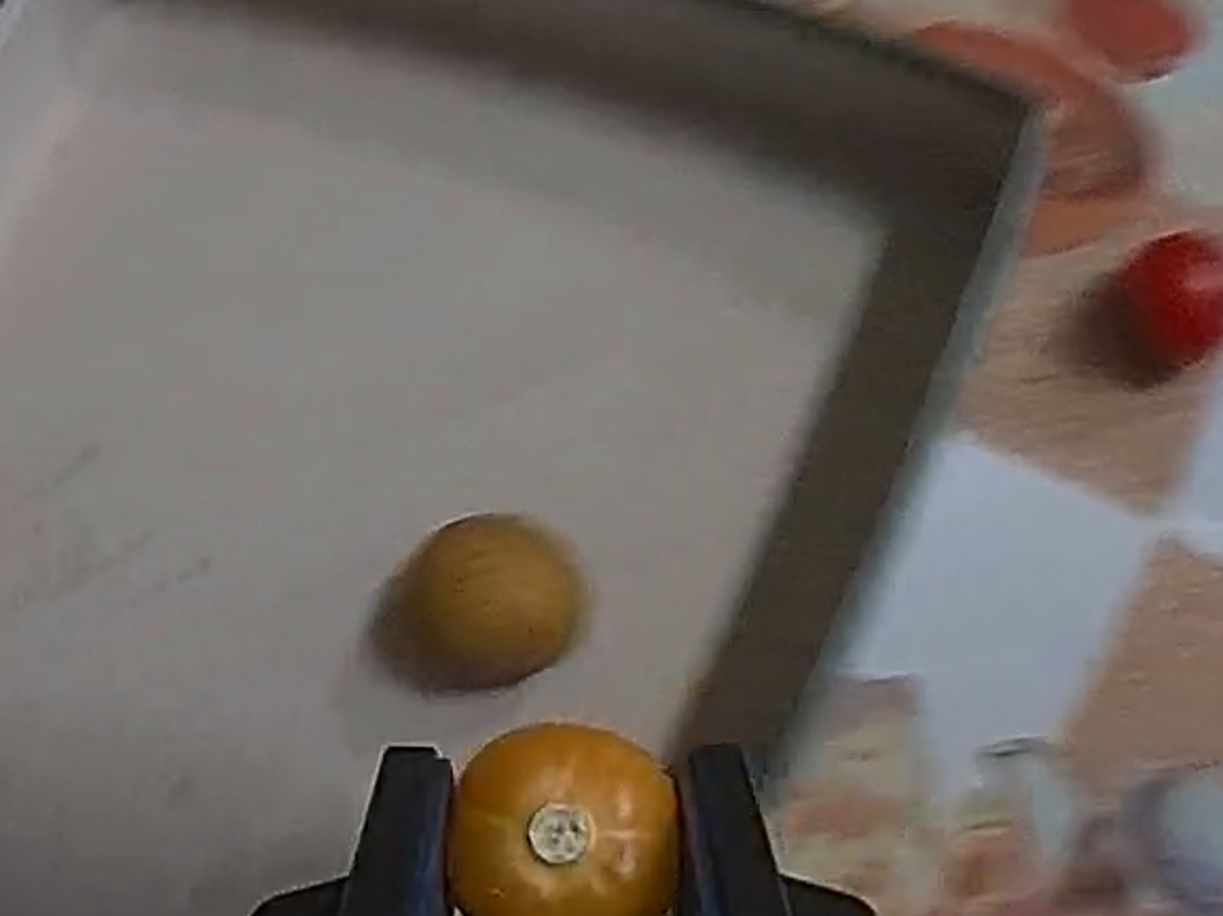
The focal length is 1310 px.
Query: Give me the width of the tan round fruit seen at (498, 589), please. (Unit: cm) Roughly is fine. Return JSON.
Result: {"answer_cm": 3}
Query: Can you tell me whether the tan round fruit seen at (498, 589) or the similar yellow-orange fruit seen at (568, 817) is closer to the camera? Return JSON.
Result: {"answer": "similar yellow-orange fruit"}
Query: For the log: distance between the tan round fruit seen at (498, 589) and the similar yellow-orange fruit seen at (568, 817)? (Unit: cm) Roughly is fine. Return JSON.
Result: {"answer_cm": 9}
